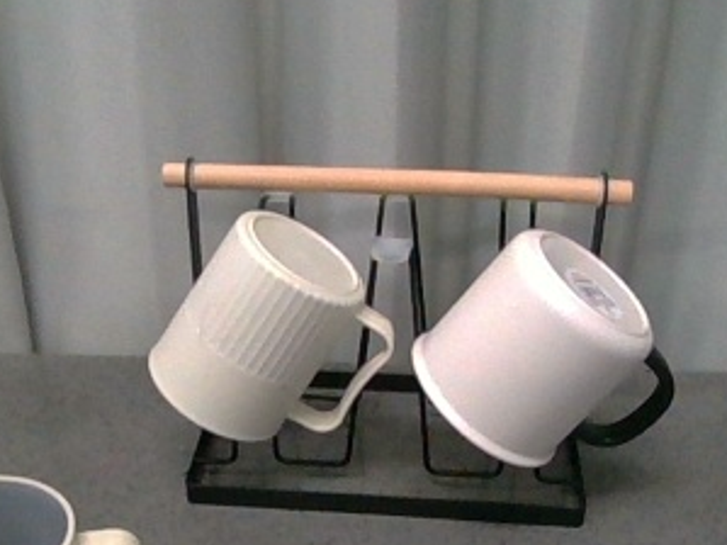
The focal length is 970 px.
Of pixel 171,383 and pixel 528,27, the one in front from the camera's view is pixel 171,383.
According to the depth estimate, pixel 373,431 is 61 cm from the camera.
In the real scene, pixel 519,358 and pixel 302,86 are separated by 26 cm, point to point.
